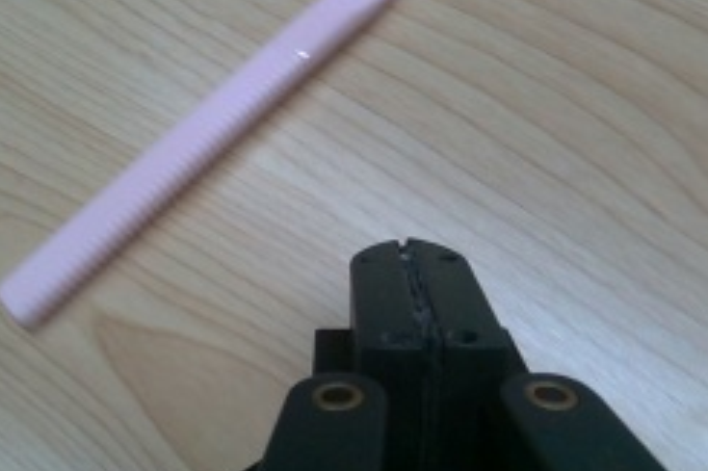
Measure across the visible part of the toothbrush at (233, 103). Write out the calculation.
Real size ≈ 1.2 cm
Edges: (217, 86), (250, 122)
Size in pixels = √((250 − 217)² + (122 − 86)²) = 49 px
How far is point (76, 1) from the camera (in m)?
0.171
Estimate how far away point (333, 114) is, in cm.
14.9
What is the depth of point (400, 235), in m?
0.137
